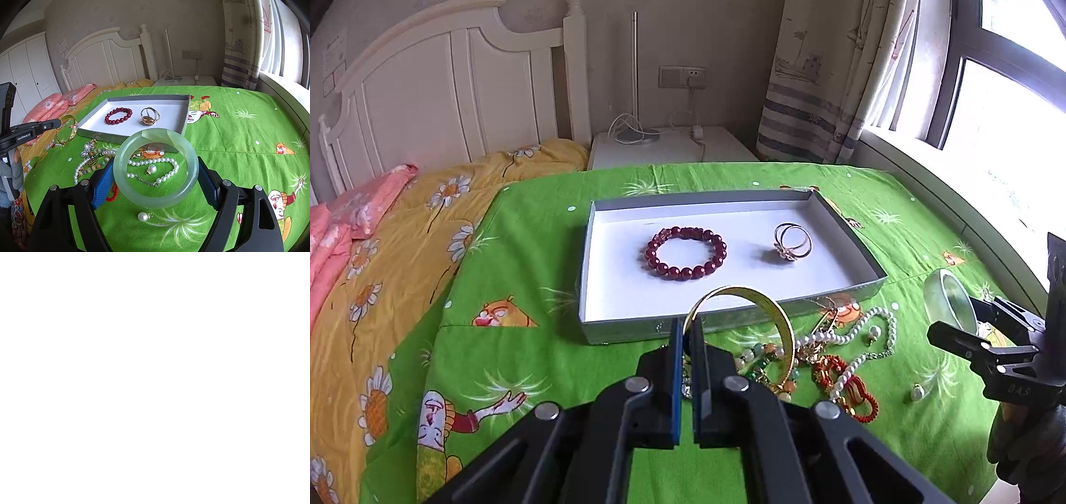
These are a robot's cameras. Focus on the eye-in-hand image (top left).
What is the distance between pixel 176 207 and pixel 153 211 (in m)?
0.03

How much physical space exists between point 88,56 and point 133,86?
2.645 feet

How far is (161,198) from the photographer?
0.08 metres

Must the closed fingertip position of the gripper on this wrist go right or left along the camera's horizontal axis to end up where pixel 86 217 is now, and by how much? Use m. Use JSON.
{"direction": "left", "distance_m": 0.037}

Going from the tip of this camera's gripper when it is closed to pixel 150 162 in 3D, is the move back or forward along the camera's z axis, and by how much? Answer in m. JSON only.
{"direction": "forward", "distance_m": 0.064}

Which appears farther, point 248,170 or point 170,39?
point 170,39

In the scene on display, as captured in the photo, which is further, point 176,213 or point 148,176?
point 148,176

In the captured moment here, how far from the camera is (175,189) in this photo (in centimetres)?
15.4

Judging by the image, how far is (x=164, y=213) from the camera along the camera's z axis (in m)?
0.13

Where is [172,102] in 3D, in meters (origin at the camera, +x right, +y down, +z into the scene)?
(0.046, -0.070, 0.327)

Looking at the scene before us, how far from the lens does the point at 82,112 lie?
435 mm

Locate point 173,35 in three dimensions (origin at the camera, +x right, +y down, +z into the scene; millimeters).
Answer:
(151, -804, 798)

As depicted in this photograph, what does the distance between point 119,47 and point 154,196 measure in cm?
125.9

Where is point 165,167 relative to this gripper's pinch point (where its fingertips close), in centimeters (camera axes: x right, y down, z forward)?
(1.4, 2.7, 5.6)

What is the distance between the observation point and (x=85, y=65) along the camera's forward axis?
3.896 feet

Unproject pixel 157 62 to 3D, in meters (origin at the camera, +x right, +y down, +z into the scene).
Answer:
(0.015, -0.624, 1.007)

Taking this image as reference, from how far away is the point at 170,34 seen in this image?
0.80m

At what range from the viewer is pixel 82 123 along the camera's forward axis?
31.1cm

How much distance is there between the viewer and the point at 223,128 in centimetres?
22.4

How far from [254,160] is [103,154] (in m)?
0.29

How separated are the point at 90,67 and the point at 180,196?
5.258 ft

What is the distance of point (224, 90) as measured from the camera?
35.3 centimetres

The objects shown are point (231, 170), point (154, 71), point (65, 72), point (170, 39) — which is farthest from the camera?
point (65, 72)

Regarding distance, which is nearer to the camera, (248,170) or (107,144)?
(248,170)

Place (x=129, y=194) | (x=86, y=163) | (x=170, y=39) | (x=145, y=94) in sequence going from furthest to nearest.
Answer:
(x=170, y=39) → (x=145, y=94) → (x=86, y=163) → (x=129, y=194)

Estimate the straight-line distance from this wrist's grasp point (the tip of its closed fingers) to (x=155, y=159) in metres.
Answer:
0.07

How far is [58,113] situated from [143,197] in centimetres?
136.9
